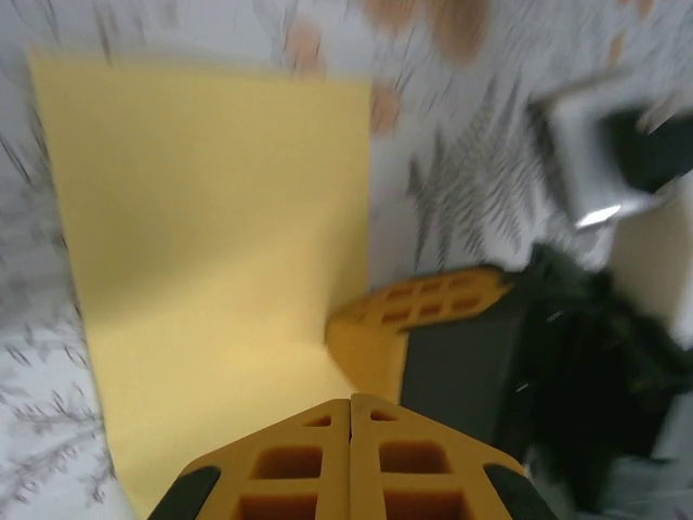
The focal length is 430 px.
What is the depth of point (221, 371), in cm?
13.5
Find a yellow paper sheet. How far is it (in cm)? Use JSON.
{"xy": [212, 186], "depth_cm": 11.8}
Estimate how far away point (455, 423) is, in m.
0.135
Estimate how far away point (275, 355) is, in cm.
14.9
